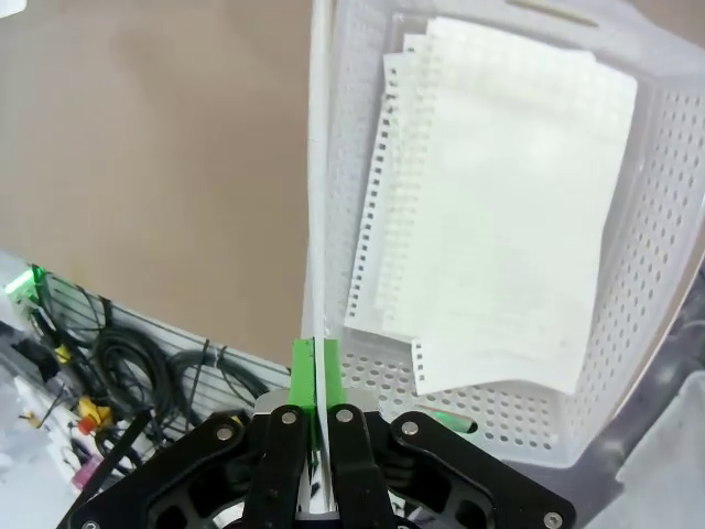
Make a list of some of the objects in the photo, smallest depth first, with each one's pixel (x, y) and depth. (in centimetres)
1. white plastic basket: [654, 244], 19.4 cm
2. black cable bundle: [227, 366], 58.9 cm
3. black cable bundle: [134, 371], 66.8 cm

